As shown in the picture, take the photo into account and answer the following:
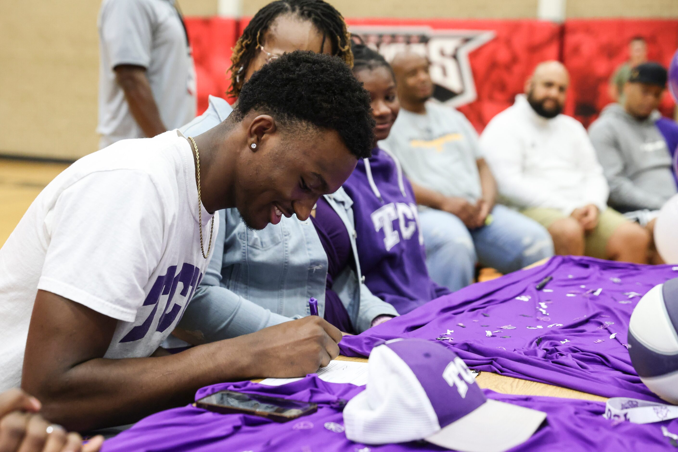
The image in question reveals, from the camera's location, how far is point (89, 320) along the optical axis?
3.06 ft

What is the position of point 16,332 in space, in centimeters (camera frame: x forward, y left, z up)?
(108, 58, -19)

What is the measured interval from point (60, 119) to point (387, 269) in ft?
25.5

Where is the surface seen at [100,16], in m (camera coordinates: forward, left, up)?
(2.73, 1.08, 0.95)

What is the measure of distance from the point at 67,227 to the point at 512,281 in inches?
58.0

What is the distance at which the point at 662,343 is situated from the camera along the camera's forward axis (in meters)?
1.02

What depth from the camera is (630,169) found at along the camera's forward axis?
415cm

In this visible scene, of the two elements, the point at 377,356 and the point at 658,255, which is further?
the point at 658,255

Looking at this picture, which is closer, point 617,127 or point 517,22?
point 617,127

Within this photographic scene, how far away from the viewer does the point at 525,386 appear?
115cm

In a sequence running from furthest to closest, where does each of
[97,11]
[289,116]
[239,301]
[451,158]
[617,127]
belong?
[97,11] → [617,127] → [451,158] → [239,301] → [289,116]

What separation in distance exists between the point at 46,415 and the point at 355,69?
5.55 ft

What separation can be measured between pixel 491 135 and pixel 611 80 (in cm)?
272

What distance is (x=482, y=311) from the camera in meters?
1.69

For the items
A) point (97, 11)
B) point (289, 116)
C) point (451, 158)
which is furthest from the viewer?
point (97, 11)

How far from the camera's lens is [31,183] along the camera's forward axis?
6961 millimetres

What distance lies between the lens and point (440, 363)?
0.91 meters

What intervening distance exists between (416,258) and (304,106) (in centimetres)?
118

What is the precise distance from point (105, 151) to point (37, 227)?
0.18 metres

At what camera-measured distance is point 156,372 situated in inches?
40.6

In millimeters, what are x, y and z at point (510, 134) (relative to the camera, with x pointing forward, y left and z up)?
(3865, -1105, 589)

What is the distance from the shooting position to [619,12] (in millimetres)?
6371
